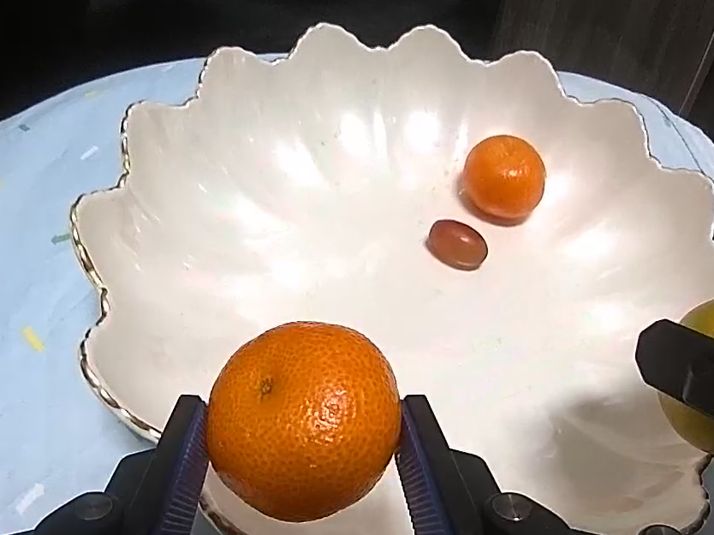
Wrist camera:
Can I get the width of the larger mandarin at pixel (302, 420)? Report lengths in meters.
Approx. 0.041 m.

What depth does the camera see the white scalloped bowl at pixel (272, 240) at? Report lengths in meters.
Approx. 0.250 m.

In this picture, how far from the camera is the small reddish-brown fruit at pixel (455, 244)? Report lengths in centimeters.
Approx. 23.6 cm.

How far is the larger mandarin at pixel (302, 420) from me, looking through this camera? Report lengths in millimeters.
Approx. 98 mm.

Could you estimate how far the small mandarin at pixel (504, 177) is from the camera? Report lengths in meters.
Approx. 0.242 m.

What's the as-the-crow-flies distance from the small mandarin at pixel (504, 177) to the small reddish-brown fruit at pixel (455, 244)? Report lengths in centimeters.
Approx. 4.5 cm.

